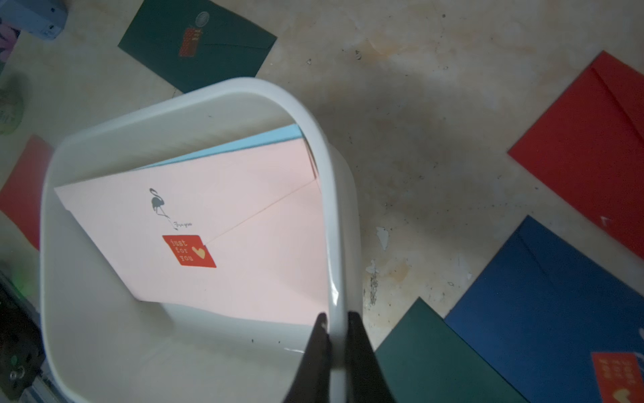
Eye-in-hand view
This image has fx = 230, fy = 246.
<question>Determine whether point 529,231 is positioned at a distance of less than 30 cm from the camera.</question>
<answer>Yes</answer>
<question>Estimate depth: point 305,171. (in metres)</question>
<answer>0.108 m.</answer>
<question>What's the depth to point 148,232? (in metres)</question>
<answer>It's 0.158 m away.</answer>
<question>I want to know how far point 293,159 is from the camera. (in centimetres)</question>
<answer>Roughly 10.6 cm.</answer>
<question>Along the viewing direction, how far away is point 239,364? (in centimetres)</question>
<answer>15.4 cm from the camera.</answer>
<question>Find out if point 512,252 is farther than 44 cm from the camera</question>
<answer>No</answer>
